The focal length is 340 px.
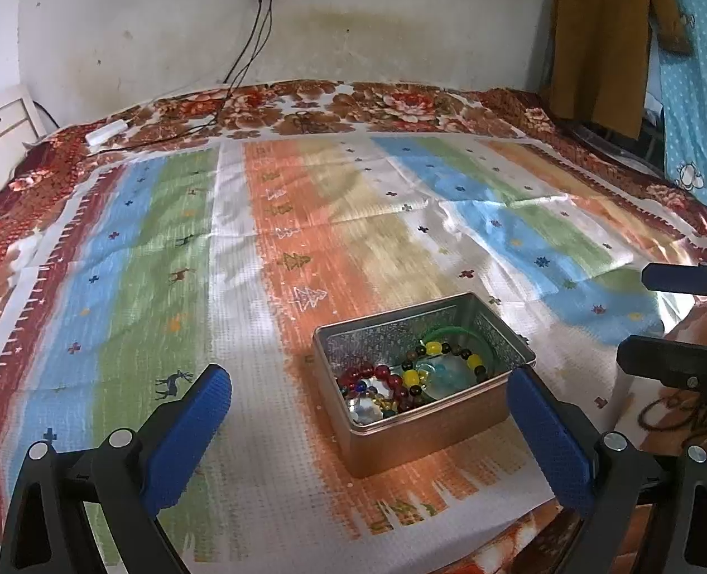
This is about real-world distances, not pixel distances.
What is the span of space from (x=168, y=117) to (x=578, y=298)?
112.4 centimetres

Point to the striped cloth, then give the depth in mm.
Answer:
[150,251], 403 mm

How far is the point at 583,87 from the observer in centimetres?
92.5

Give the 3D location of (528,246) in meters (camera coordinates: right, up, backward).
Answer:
(0.265, 0.060, -0.471)

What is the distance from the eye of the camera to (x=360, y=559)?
0.155 m

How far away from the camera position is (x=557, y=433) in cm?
7.1

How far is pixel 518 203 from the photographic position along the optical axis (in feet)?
1.901

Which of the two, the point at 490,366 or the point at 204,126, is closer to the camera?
the point at 490,366

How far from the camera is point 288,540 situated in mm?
168

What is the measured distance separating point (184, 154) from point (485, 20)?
121.5 cm

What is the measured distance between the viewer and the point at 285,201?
20.84 inches

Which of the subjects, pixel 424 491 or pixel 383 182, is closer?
pixel 424 491

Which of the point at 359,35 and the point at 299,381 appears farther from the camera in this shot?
the point at 359,35

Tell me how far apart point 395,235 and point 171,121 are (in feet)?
2.693

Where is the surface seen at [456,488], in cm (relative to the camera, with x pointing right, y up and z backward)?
(6.8, -13.9, -19.8)

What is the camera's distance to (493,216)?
0.531 m

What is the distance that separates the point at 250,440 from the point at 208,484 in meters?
0.048

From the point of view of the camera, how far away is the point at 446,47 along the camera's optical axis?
103.7cm

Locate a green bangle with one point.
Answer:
(446,334)
